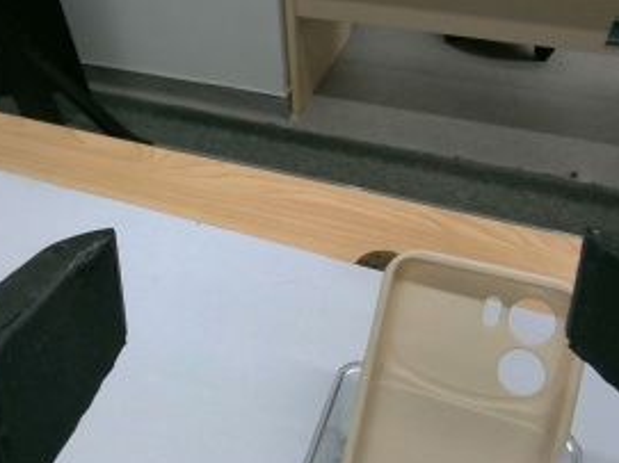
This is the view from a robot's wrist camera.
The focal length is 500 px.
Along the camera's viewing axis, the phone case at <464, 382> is 0.207 metres out.
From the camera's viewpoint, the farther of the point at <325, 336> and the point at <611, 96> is the point at <611, 96>.
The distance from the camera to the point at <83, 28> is 1.616 metres.
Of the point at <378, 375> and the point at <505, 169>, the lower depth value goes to the point at <378, 375>.
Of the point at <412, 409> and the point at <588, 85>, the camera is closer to the point at <412, 409>.
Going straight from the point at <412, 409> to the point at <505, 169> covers 1.328 metres.
